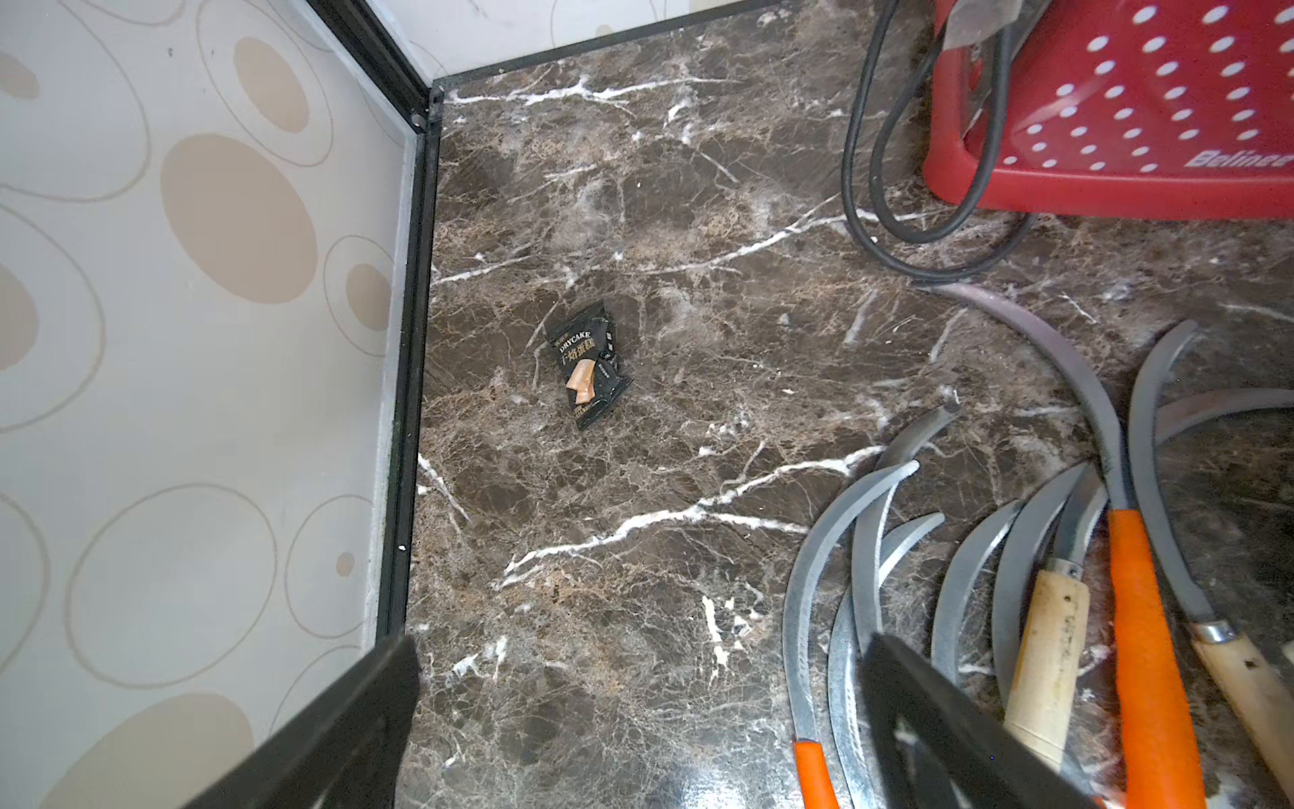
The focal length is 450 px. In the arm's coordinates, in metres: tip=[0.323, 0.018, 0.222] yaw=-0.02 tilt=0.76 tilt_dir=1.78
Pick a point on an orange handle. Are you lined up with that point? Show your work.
Orange handle: pixel (1166, 779)
Spot straight below the gripper: (713, 576)
Gap right in the image ≈ 0.218 m
Gap up in the image ≈ -0.085 m
Image right, in the arm's axes = (cos(yaw), sin(yaw)) = (cos(-0.02), sin(-0.02)) = (1.000, -0.020)
Image up, in the arm's axes = (-sin(yaw), cos(yaw)) = (0.020, 1.000)
Move = gap right · image right + gap up · image up = 0.218 · (1.000, -0.020) + (-0.085) · (0.020, 1.000) = (0.216, -0.089) m
New position = tip + move = (0.323, 0.018) + (0.216, -0.089) = (0.539, -0.071) m
Length of the move = √(0.216² + (-0.089)²) = 0.234 m
Lined up (within 0.02 m)? 0.234 ≥ 0.02, so no
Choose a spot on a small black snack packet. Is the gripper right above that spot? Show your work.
Small black snack packet: pixel (581, 341)
Spot straight below the gripper: (713, 576)
Gap right in the image ≈ -0.087 m
Gap up in the image ≈ 0.152 m
Image right, in the arm's axes = (cos(yaw), sin(yaw)) = (cos(-0.02), sin(-0.02)) = (1.000, -0.020)
Image up, in the arm's axes = (-sin(yaw), cos(yaw)) = (0.020, 1.000)
Move = gap right · image right + gap up · image up = -0.087 · (1.000, -0.020) + 0.152 · (0.020, 1.000) = (-0.084, 0.154) m
New position = tip + move = (0.323, 0.018) + (-0.084, 0.154) = (0.239, 0.172) m
Length of the move = √((-0.084)² + 0.154²) = 0.175 m
Lined up (within 0.02 m)? 0.175 ≥ 0.02, so no
